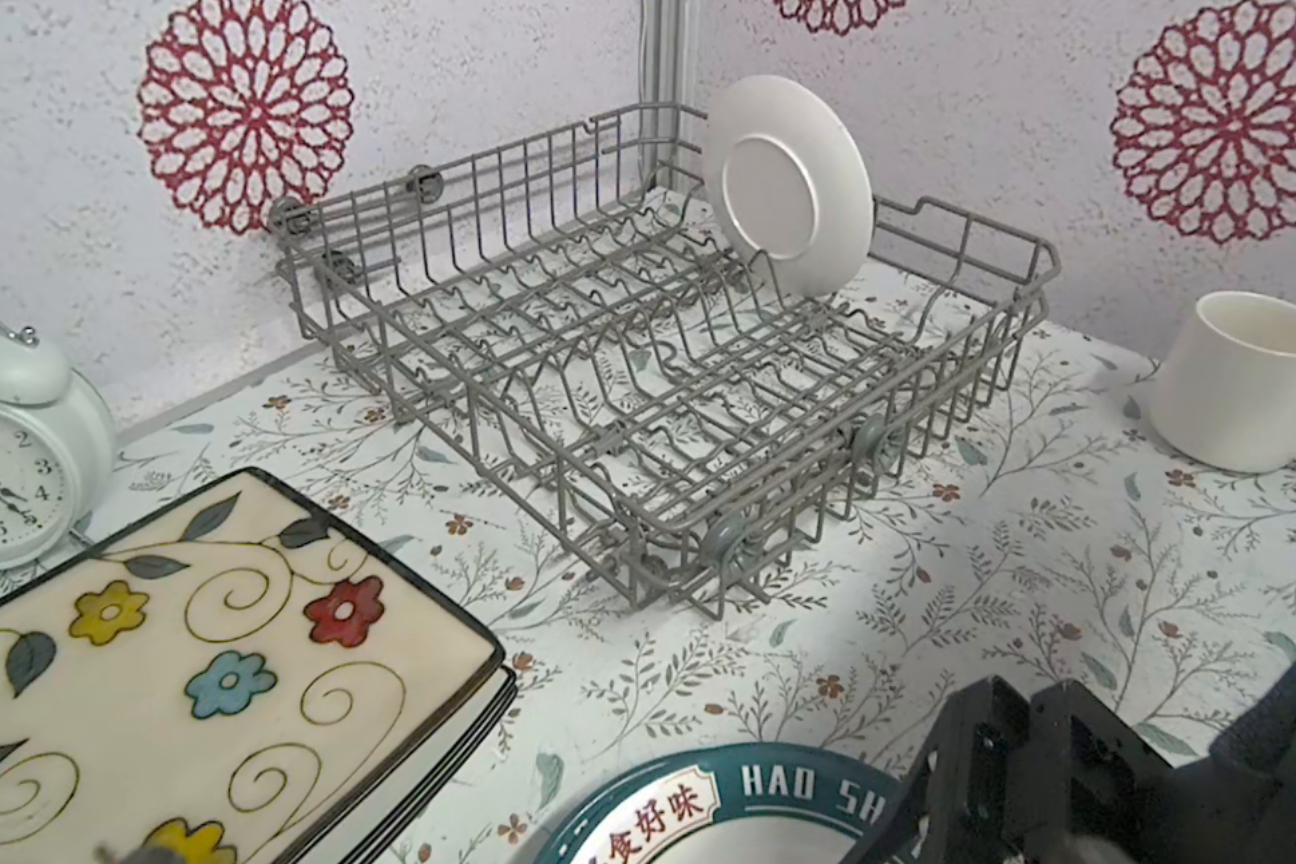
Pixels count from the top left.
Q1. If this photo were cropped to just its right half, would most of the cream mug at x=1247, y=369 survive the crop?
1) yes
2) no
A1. 1

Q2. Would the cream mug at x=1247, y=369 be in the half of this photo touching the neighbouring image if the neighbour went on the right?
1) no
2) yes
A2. 2

